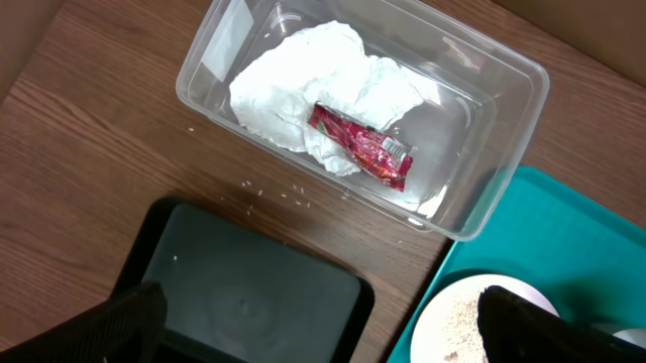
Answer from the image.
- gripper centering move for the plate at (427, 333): 12 cm to the right, 26 cm down
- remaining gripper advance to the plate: 20 cm
